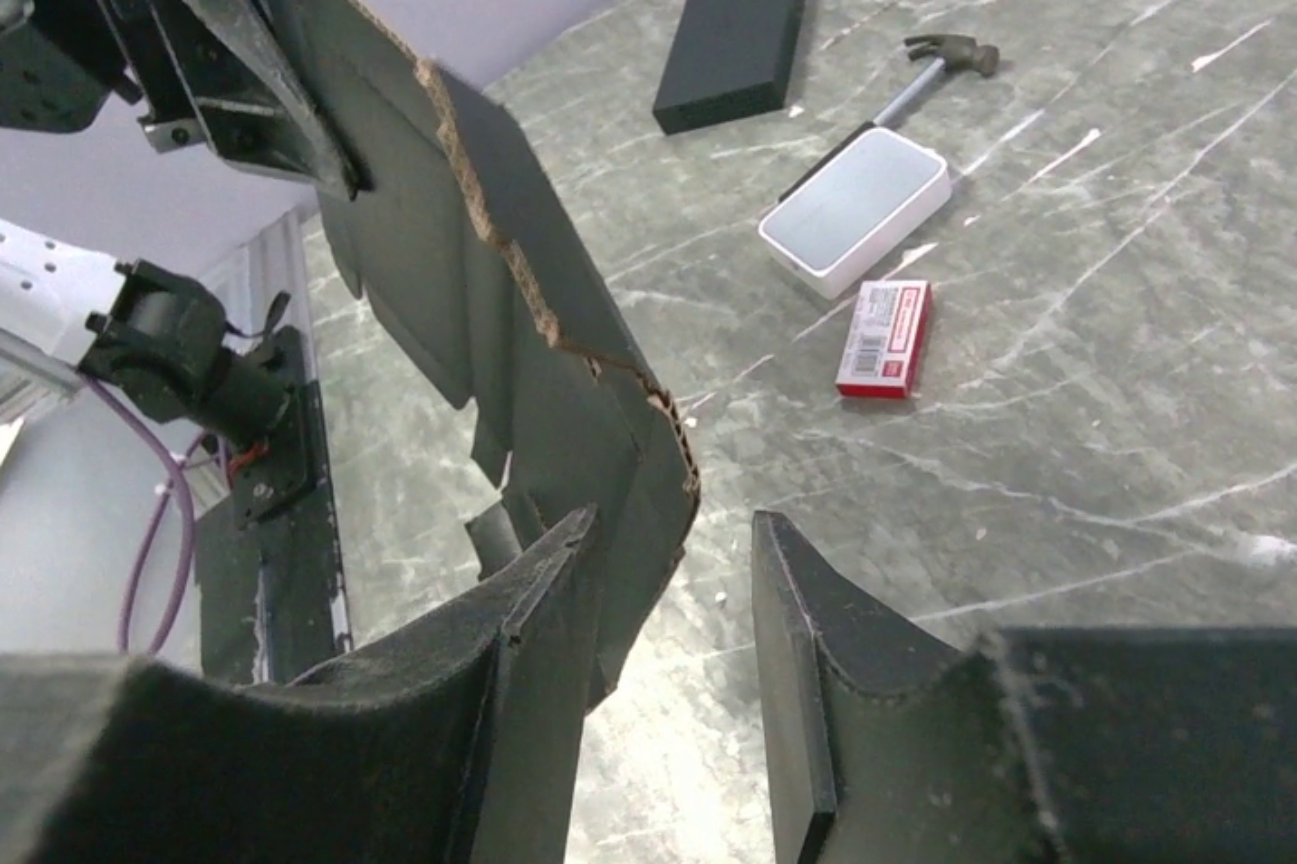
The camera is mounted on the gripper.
how far away is the small hammer @ (957,55) from the camera in this shot
Use inches. A rough figure will do. Number only. Answer: 20
What's the z-distance of the red-and-white barcoded carton @ (888,330) from the camera (inches)? A rough figure will do. Number only. Answer: 17
